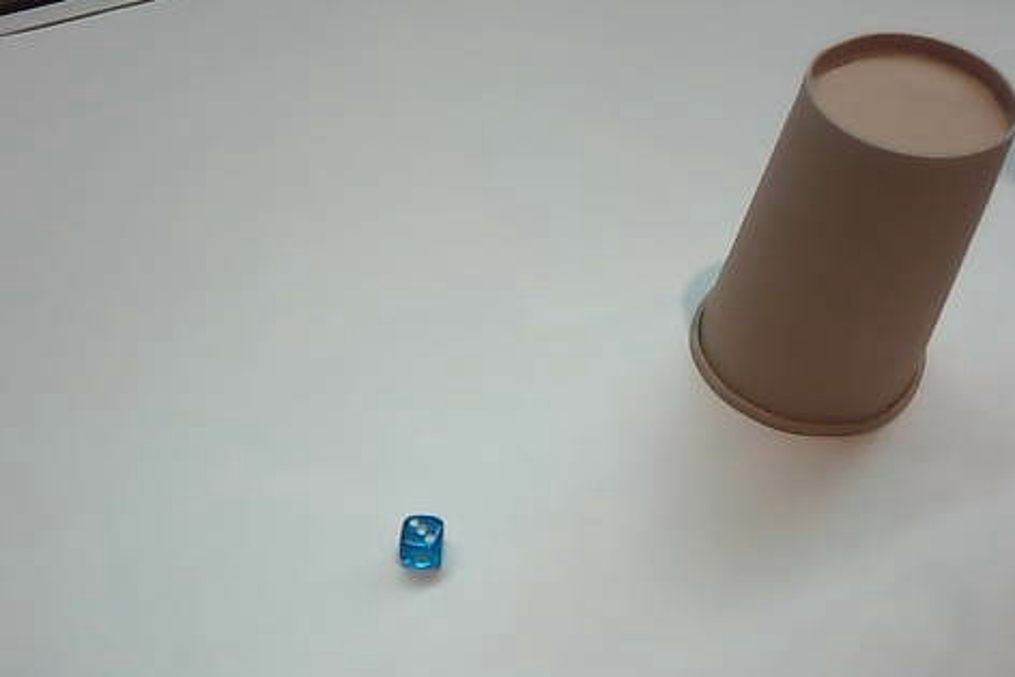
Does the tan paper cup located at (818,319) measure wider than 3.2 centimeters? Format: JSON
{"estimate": true}
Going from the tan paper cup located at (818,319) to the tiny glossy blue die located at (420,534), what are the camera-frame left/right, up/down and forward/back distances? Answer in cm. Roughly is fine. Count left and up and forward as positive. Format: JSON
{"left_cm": 11, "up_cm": -6, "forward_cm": -1}
